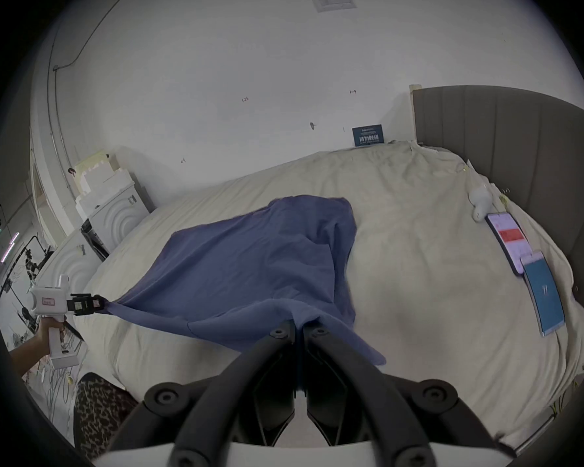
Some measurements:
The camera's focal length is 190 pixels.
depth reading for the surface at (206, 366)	23cm.
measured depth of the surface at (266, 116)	97cm.
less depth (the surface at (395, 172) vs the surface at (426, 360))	The surface at (426, 360).
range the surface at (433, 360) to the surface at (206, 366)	32cm.
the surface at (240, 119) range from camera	100cm.
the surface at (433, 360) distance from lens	14cm.
